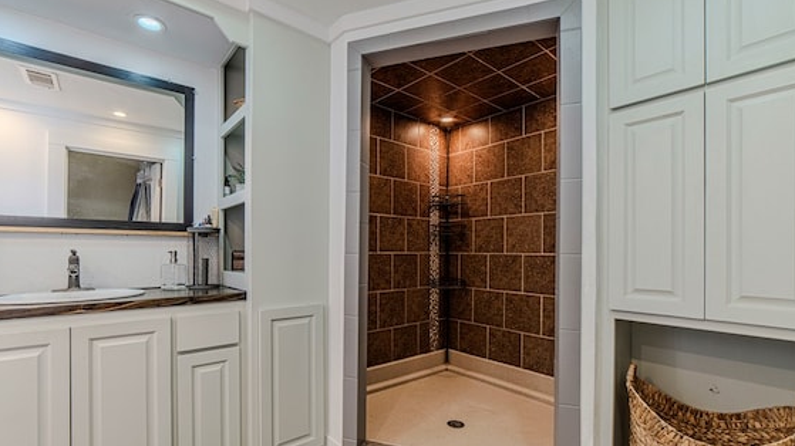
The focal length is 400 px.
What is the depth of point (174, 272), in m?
2.12
